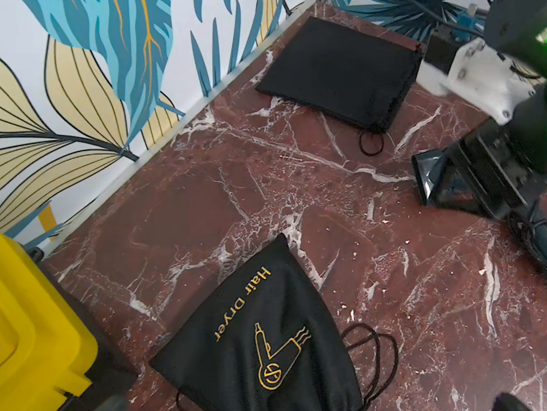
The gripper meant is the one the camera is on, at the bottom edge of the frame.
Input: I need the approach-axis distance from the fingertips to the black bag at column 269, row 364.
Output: Close to 20.6 centimeters.
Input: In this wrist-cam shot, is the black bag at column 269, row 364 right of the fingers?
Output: no
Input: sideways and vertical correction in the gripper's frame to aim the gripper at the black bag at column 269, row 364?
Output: You'd move 4.2 centimeters left and 22.4 centimeters down.
